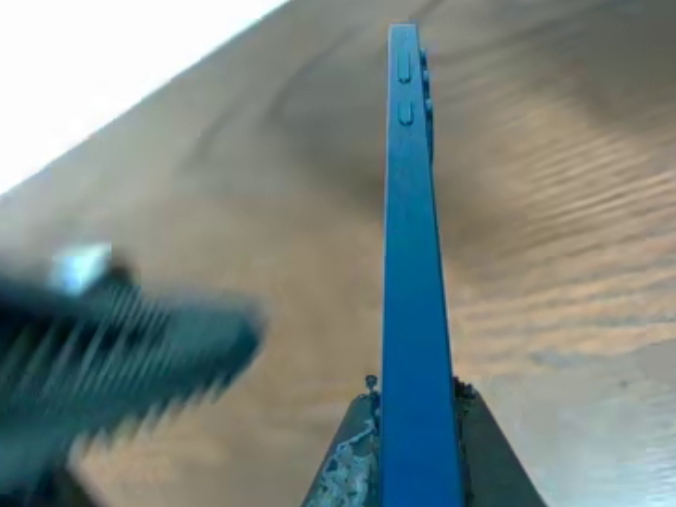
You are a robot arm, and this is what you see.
<question>how far apart the spot at (650, 429) and the spot at (574, 409)
Give it in cm. A rough figure will do. Number only.</question>
<answer>4</answer>
<question>For this photo, is the spot at (8, 140) or the spot at (535, 173) closer to the camera?</question>
<answer>spot at (535, 173)</answer>
<question>Could you tell me how far apart the spot at (173, 324) and the spot at (8, 140) really are? Give it in cm. A rough figure will do. Number only.</question>
<answer>61</answer>
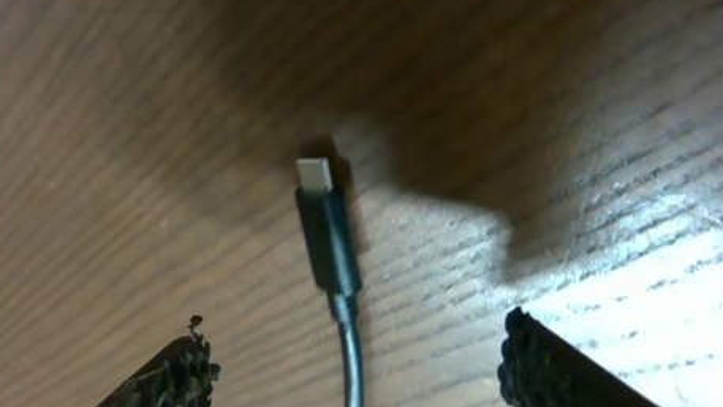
<question>how far apart the spot at (382, 15) and the spot at (652, 83)
Give it in cm. A rough figure will do. Number only.</question>
<answer>5</answer>
<question>For this photo, is the spot at (690, 65) or the spot at (222, 395) closer to the camera?</question>
<answer>spot at (690, 65)</answer>
<question>Could you tell me how far apart the spot at (189, 165) and the spot at (647, 268) really are? Give it in cm. A rough figure will do. Number only.</question>
<answer>10</answer>
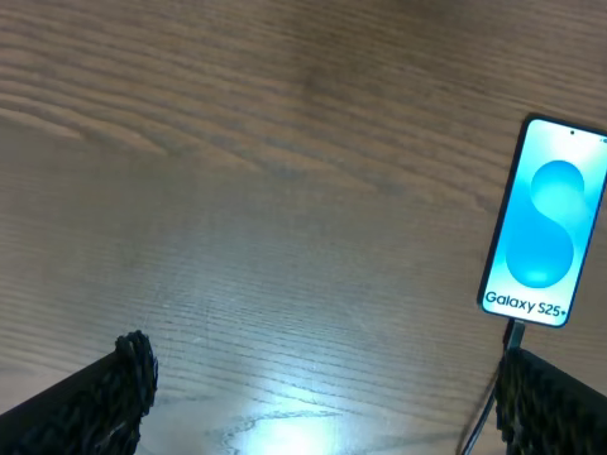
<question>how far apart the spot at (434, 336) and the spot at (105, 293)
Give it in cm. A rough figure will do. Number only.</question>
<answer>26</answer>
<question>Could you tell me how far apart the spot at (66, 25) and the spot at (319, 39) really are? Give it in cm. A rough figure will do. Number only.</question>
<answer>18</answer>
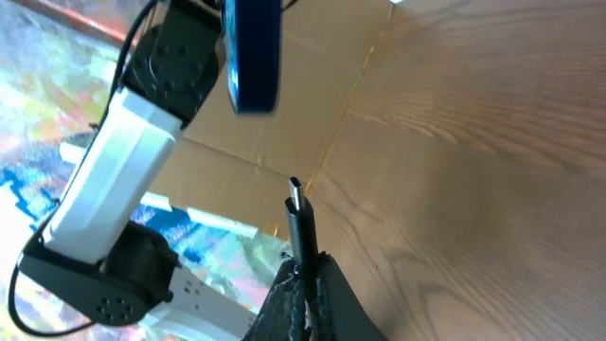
<question>how far apart the spot at (222, 306) and the spot at (276, 152)
Give it in cm. A rough figure will do. Number only.</question>
<answer>63</answer>
<question>Could you tell me how far apart the spot at (244, 242) and the spot at (216, 260) really are? Give it in cm. A rough figure will do. Number only.</question>
<answer>11</answer>
